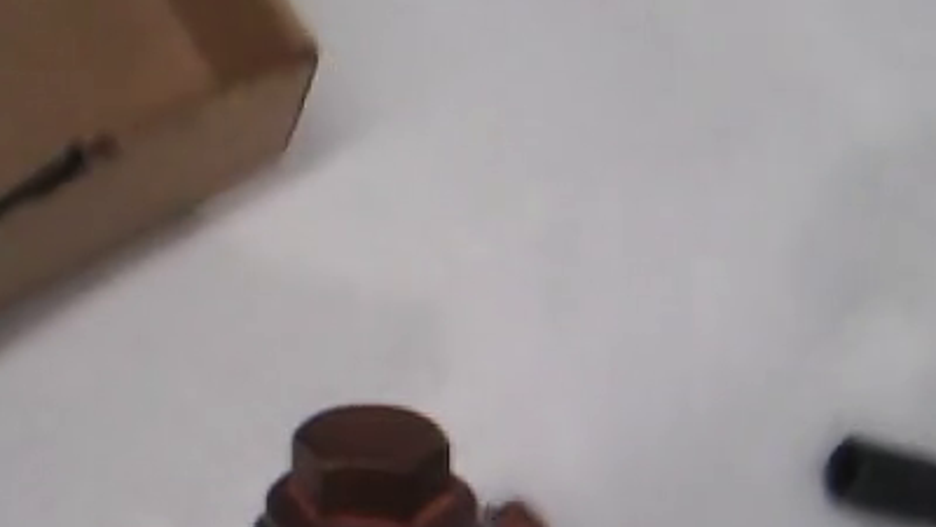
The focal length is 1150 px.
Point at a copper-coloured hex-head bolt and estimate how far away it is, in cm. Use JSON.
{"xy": [373, 486], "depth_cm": 10.4}
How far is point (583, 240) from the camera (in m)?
0.331
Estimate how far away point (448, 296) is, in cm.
31.6
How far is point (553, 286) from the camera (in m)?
0.324
